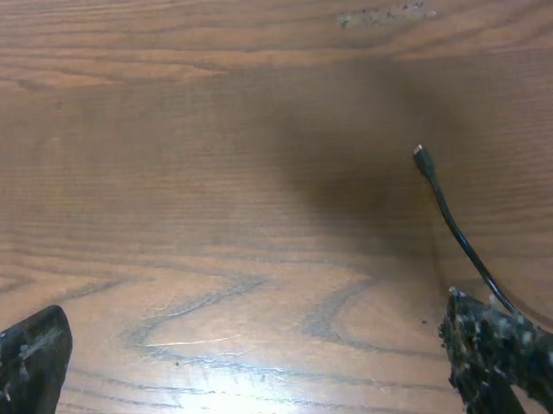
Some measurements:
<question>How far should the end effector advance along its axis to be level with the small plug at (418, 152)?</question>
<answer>Approx. 20.8 centimeters</answer>
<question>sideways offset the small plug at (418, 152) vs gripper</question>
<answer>Right: 13.2 centimeters</answer>
